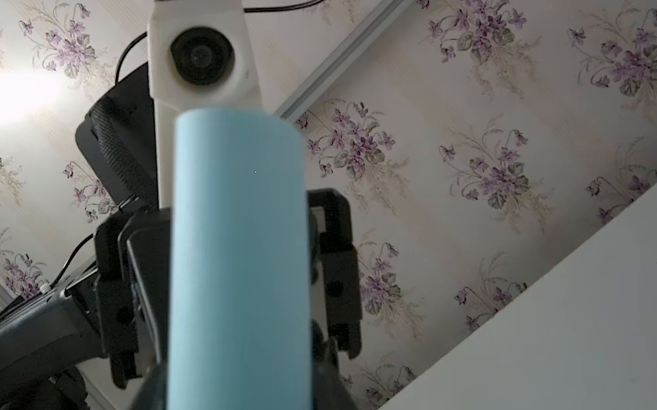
Q: What distance separates the paper located at (236, 290) from point (653, 67)? Measure in cm. No need to be exact.
A: 77 centimetres or so.
Q: What distance separates point (338, 129) from point (536, 156)? Measure in cm. No need to be exact.
A: 28 centimetres or so.
Q: What distance separates point (489, 112) from point (647, 369)? Measure in cm. No need to be exact.
A: 32 centimetres or so.
Q: What distance separates point (405, 294) from point (240, 152)? Measure in cm. No need to be exact.
A: 70 centimetres or so.
Q: what is distance of the paper located at (236, 290) to the camera
Measure in cm. No need to be exact.
A: I'd estimate 8 centimetres.
Q: What is the distance between the camera and point (405, 294)? Measure in cm. No need to be exact.
A: 76 centimetres, roughly.
Q: depth from camera for point (489, 112)
Measure in cm. No need to be exact.
A: Depth: 69 centimetres.
